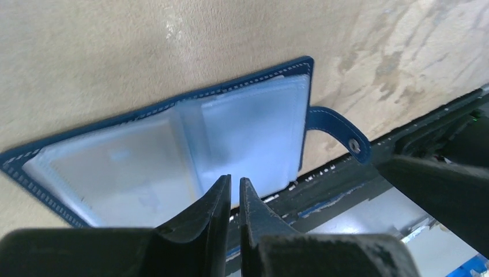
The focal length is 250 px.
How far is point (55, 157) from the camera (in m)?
0.112
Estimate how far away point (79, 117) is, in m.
0.109
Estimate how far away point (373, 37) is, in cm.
15.8
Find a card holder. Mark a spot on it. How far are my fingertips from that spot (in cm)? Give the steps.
Where the fingertips would meet: pixel (235, 181), depth ~ 14.8 cm
Card holder: pixel (189, 157), depth ~ 14.7 cm
Ahead = object depth - fingertip depth = 14.7 - 14.8 = -0.1 cm
Right of the fingertips ~ -2.7 cm
Down from the fingertips ~ -1.4 cm
Total distance = sqrt(ahead**2 + right**2 + down**2) = sqrt((-0.1)**2 + (-2.7)**2 + (-1.4)**2) = 3.0 cm
